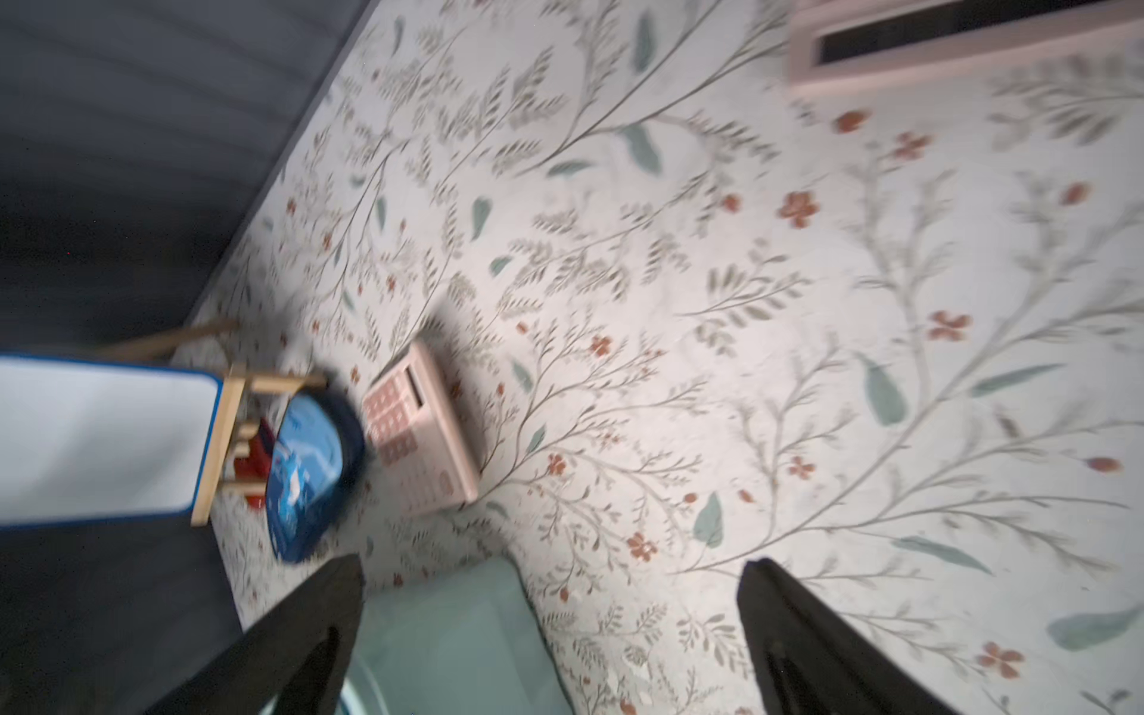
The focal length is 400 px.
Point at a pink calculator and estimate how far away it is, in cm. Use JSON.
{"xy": [414, 438], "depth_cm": 34.3}
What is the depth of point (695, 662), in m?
0.261
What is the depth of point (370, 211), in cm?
38.6
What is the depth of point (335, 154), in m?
0.402
